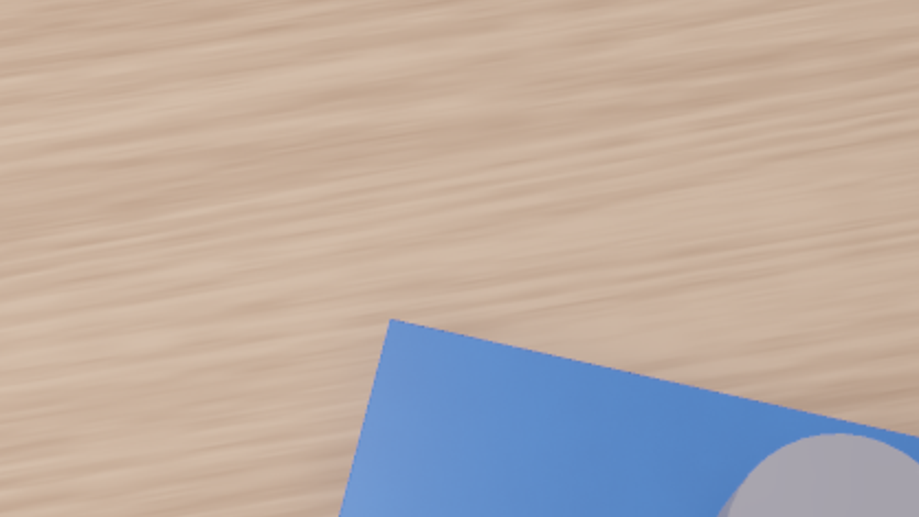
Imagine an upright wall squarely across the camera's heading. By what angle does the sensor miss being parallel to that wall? 71°.
